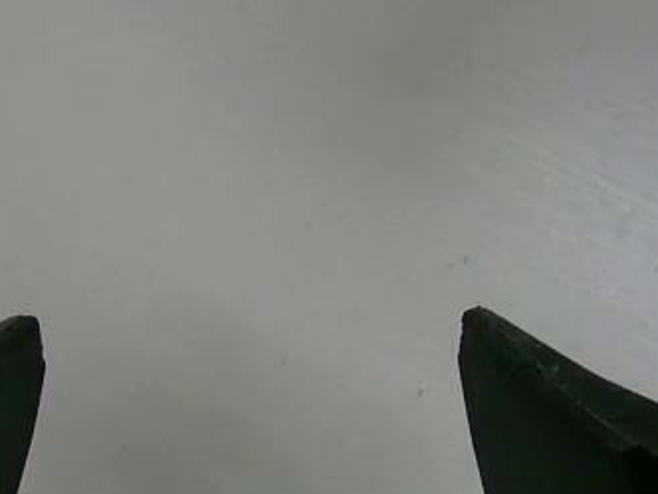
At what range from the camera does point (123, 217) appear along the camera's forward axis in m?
0.36

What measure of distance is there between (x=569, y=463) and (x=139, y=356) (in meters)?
0.29

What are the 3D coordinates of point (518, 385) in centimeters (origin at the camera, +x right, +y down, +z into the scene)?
(2.7, 2.0, 11.5)

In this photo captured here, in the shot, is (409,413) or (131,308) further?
(131,308)

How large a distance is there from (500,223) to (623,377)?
7.8 cm

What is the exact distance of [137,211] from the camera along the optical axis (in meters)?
0.36

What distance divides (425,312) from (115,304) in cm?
14.2

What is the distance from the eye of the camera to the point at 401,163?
343 mm

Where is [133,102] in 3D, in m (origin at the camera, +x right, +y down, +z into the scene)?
(-0.093, -0.069, 0.367)

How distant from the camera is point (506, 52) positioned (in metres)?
0.34

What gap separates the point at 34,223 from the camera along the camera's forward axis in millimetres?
371

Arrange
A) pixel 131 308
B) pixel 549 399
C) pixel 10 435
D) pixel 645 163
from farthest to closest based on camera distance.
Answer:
pixel 131 308, pixel 645 163, pixel 10 435, pixel 549 399

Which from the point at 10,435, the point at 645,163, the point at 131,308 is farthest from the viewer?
the point at 131,308

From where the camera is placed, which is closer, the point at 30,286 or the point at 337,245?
the point at 337,245

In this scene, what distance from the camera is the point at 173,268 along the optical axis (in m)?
0.36

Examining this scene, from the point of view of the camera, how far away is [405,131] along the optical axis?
344 millimetres

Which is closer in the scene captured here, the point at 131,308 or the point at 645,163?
the point at 645,163

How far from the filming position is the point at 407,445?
1.093 ft

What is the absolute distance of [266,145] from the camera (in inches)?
13.94

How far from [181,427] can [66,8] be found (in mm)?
210

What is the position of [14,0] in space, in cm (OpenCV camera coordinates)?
(-15.9, -12.4, 38.2)

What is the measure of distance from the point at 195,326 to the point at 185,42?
5.24 inches

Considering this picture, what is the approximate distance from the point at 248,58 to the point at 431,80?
0.08 m
